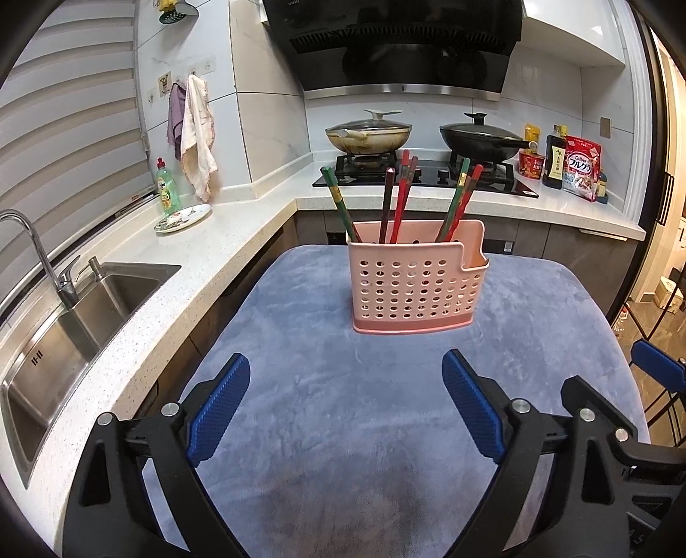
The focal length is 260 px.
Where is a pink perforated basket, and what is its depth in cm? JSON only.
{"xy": [413, 285], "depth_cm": 32.1}
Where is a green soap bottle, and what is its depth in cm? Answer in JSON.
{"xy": [165, 181], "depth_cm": 74.5}
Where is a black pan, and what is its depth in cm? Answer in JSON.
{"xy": [475, 140], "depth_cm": 69.9}
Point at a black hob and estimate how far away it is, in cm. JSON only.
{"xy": [360, 171], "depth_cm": 88.9}
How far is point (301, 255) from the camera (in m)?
0.572
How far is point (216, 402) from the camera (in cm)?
7.7
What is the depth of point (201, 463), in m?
0.214
